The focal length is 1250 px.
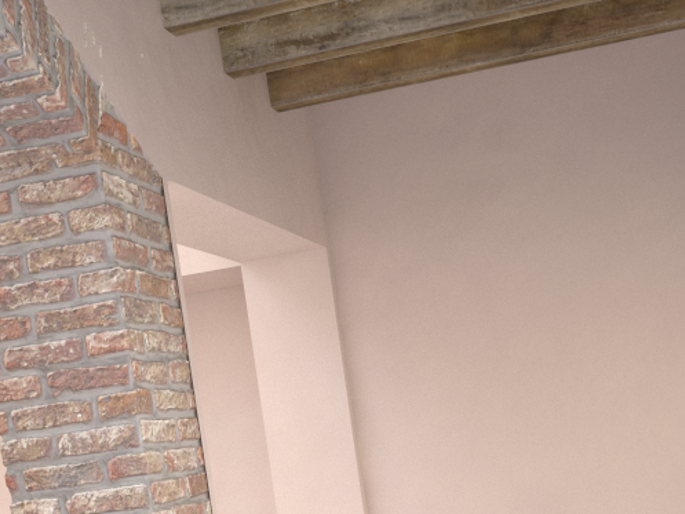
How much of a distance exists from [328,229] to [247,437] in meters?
1.29

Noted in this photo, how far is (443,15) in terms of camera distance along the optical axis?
4242 millimetres

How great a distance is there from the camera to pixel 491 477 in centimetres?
522

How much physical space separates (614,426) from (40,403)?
271 centimetres

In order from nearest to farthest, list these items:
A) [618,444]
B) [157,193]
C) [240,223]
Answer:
[157,193] < [240,223] < [618,444]

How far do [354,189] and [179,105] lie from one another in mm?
1680

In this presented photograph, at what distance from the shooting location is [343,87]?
486 cm

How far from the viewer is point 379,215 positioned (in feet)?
17.9

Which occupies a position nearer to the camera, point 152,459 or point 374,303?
point 152,459

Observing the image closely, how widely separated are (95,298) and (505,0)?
176cm

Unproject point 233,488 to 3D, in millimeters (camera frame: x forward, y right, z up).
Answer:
(6190, -549, -1150)

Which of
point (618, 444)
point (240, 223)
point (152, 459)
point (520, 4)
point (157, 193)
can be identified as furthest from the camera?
point (618, 444)

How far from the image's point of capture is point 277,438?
17.6 ft

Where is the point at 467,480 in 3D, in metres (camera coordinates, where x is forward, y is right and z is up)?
(5.24, 0.53, -0.94)

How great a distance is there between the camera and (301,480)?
5.33 metres

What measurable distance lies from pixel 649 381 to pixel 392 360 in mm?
1080

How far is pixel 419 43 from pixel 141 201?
1.69 metres

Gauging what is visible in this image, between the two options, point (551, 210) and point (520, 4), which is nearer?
point (520, 4)

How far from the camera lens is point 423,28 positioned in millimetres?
4253

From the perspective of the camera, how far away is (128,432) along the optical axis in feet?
10.3

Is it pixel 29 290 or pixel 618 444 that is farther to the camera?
pixel 618 444

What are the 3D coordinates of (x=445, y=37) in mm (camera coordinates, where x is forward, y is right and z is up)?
(4787, 376, 770)

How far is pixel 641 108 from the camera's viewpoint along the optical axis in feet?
17.2
